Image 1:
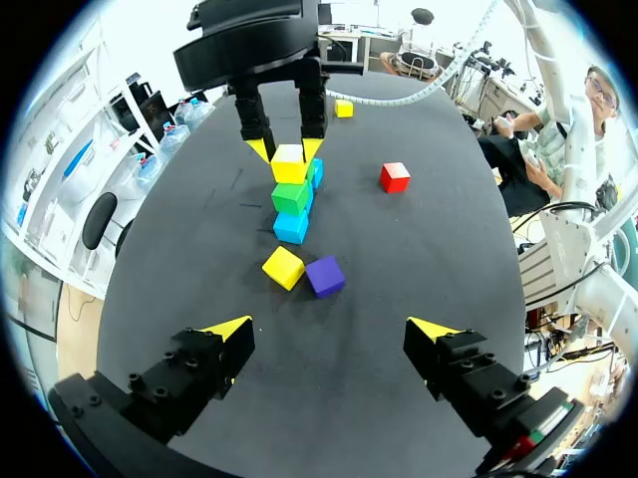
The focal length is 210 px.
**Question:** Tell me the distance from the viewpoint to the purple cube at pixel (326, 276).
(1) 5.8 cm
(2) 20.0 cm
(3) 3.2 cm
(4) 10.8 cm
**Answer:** 2

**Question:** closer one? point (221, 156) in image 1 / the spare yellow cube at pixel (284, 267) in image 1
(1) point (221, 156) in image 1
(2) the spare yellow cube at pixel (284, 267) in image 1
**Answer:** 2

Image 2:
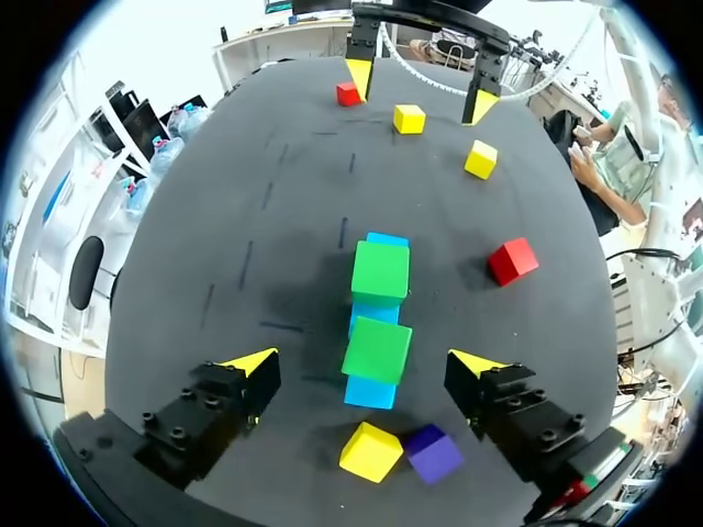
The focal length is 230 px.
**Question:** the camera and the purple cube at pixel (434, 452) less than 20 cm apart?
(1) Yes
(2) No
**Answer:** 1

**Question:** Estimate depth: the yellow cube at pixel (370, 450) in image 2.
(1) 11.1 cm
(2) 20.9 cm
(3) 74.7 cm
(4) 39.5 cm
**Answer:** 1

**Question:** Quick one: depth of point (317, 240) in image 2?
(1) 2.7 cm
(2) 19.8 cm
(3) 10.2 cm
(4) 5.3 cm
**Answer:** 2

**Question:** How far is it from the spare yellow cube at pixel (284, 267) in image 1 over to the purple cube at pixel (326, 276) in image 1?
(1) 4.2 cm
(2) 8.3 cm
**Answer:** 1

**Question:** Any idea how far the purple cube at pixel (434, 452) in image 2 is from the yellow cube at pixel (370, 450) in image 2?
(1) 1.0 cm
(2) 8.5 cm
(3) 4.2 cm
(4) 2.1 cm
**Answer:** 3

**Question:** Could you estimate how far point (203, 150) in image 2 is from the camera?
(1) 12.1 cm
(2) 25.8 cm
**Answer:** 2

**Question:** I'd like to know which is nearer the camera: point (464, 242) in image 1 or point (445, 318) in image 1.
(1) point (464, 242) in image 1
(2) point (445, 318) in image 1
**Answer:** 2

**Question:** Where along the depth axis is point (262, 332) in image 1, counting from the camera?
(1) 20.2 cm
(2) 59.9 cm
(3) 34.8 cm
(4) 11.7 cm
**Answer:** 1

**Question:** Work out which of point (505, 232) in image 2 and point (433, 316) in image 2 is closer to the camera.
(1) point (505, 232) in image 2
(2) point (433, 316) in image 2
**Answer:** 2

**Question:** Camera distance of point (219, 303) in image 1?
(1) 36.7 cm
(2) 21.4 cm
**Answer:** 2

